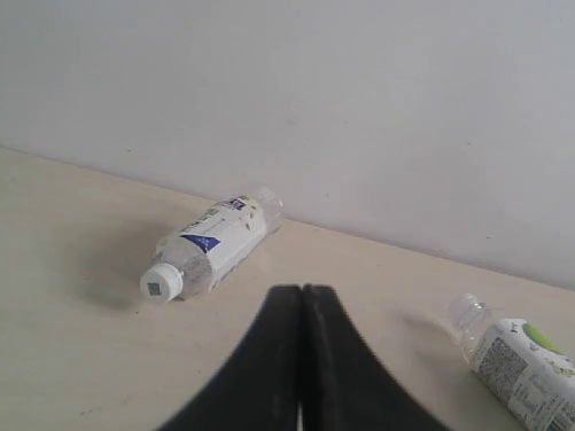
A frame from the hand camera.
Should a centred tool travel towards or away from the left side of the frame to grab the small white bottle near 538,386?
away from
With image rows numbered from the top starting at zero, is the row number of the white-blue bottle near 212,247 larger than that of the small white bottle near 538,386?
no
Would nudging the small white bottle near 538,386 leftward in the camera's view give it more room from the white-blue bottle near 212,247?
no
